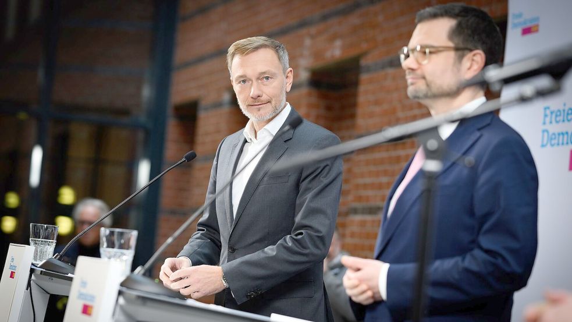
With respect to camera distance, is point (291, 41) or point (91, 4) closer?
point (291, 41)

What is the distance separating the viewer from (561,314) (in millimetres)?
1217

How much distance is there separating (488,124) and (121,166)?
21.1ft

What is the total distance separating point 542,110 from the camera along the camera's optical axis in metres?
3.05

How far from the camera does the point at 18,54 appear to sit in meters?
7.46

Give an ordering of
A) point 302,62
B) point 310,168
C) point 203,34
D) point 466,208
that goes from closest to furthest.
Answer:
1. point 466,208
2. point 310,168
3. point 302,62
4. point 203,34

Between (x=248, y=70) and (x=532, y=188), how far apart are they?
42.0 inches

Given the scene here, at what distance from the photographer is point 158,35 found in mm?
7926

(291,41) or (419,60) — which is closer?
(419,60)

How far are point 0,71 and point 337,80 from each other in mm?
3971

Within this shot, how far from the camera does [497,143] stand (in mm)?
1702

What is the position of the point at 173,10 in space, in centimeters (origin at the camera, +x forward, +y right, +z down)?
(799, -132, -175)

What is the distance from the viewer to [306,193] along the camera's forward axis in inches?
84.2

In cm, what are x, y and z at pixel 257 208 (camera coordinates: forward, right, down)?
(219, -9, 15)

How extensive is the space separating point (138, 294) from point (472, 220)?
2.72ft

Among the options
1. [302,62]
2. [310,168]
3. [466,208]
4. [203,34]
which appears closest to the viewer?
[466,208]

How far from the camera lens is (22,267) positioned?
220 centimetres

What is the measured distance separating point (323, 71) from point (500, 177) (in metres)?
3.89

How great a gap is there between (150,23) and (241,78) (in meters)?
5.92

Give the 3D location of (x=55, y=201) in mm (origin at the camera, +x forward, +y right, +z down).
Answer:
(7426, -2495, 441)

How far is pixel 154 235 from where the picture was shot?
7711 mm

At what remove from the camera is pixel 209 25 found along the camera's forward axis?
23.4 feet

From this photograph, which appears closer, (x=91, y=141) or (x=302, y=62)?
(x=302, y=62)
